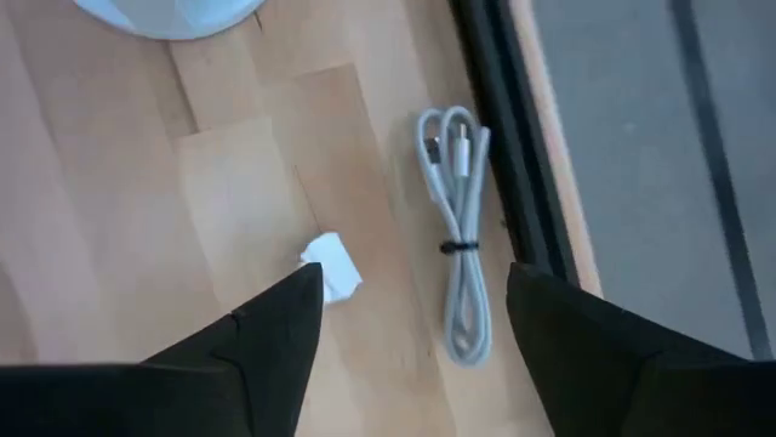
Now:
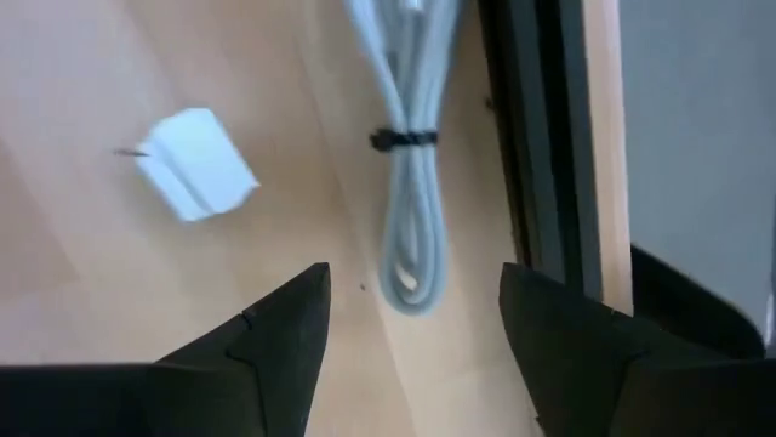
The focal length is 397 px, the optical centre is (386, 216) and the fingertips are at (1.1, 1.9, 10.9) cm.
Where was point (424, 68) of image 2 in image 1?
[471, 207]
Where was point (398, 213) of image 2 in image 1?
[456, 296]
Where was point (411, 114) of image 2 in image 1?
[464, 233]
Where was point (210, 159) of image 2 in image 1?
[336, 263]
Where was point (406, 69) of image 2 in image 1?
[460, 208]
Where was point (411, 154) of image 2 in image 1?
[465, 255]
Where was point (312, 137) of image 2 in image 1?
[398, 250]
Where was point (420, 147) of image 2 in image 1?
[470, 251]
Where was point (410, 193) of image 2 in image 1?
[465, 282]
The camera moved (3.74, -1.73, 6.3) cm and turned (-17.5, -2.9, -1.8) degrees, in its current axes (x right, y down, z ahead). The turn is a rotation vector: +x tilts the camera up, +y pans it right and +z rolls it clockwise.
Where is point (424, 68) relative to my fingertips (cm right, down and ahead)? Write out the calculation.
Match in image 1: (471, 207)
Lens distortion: small
Without the rotation = (471, 207) rotated by (17.5, 2.9, 1.8) degrees = (500, 83)
Parallax in x = 500 − 424 = 76 px
Pixels from centre = 500 − 386 = 114 px
Depth = (focal length × move right − pixels from centre × move ahead) / parallax = (397 × 3.74 − 114 × 6.3) / 76 = (1484.78 − 718.2) / 76 = 766.58 / 76 = 10.1 cm
Right of the camera = (x − centre x) × depth / focal length = (424 − 386) × 10.1 / 397 = 1.0 cm
Down from the camera = (y − centre y) × depth / focal length = (68 − 216) × 10.1 / 397 = -3.8 cm
From the fingertips = (right, down, depth) − fingertips = (1.0, -3.8, 10.1) − (1.1, 1.9, 10.9) = (-0.1, -5.7, -0.8) cm
If I closed now, would that point be between the fingertips? no
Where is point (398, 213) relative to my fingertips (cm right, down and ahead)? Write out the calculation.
Match in image 1: (456, 296)
Lens distortion: small
Without the rotation = (456, 296) rotated by (17.5, 2.9, 1.8) degrees = (475, 176)
Parallax in x = 475 − 398 = 77 px
Pixels from centre = 475 − 386 = 89 px
Depth = (focal length × move right − pixels from centre × move ahead) / parallax = (397 × 3.74 − 89 × 6.3) / 77 = (1484.78 − 560.7) / 77 = 924.08 / 77 = 12.0 cm
Right of the camera = (x − centre x) × depth / focal length = (398 − 386) × 12.0 / 397 = 0.4 cm
Down from the camera = (y − centre y) × depth / focal length = (213 − 216) × 12.0 / 397 = -0.1 cm
From the fingertips = (right, down, depth) − fingertips = (0.4, -0.1, 12.0) − (1.1, 1.9, 10.9) = (-0.7, -2.0, 1.1) cm
If I closed now, would that point be between the fingertips? no
